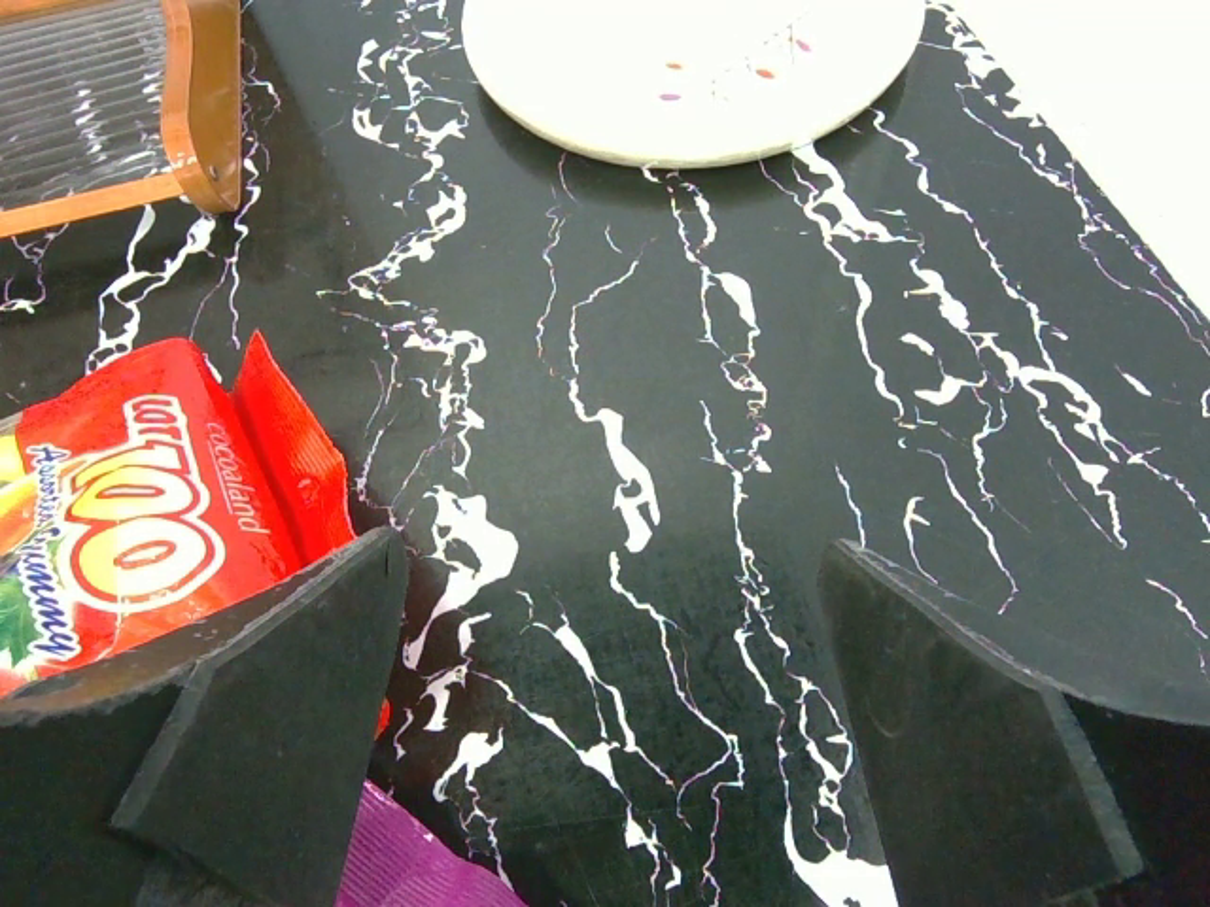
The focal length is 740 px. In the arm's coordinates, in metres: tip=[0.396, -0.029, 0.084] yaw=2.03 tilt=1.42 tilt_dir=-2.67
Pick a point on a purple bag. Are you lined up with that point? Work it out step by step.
Purple bag: at (407, 870)
Going straight down, the gripper lands at: (628, 660)
Offset right in the image ~ -0.050 m
Offset up in the image ~ -0.053 m
Image right, in the arm's axes = (cos(yaw), sin(yaw)) = (cos(2.03), sin(2.03)) = (-0.443, 0.896)
Image up, in the arm's axes = (-sin(yaw), cos(yaw)) = (-0.896, -0.443)
Move = offset right * image right + offset up * image up = -0.050 * (-0.443, 0.896) + (-0.053) * (-0.896, -0.443) = (0.070, -0.021) m
Target = tip + move = (0.396, -0.029) + (0.070, -0.021) = (0.466, -0.050) m
Distance to move = sqrt(0.070**2 + (-0.021)**2) = 0.073 m
Lined up (within 0.02 m)? 0.073 >= 0.02, so no
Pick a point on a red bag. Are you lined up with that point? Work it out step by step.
Red bag: at (142, 520)
Going straight down, the gripper lands at: (628, 660)
Offset right in the image ~ -0.104 m
Offset up in the image ~ 0.013 m
Image right, in the arm's axes = (cos(yaw), sin(yaw)) = (cos(2.03), sin(2.03)) = (-0.443, 0.896)
Image up, in the arm's axes = (-sin(yaw), cos(yaw)) = (-0.896, -0.443)
Move = offset right * image right + offset up * image up = -0.104 * (-0.443, 0.896) + 0.013 * (-0.896, -0.443) = (0.034, -0.099) m
Target = tip + move = (0.396, -0.029) + (0.034, -0.099) = (0.430, -0.128) m
Distance to move = sqrt(0.034**2 + (-0.099)**2) = 0.105 m
Lined up (within 0.02 m)? 0.105 >= 0.02, so no
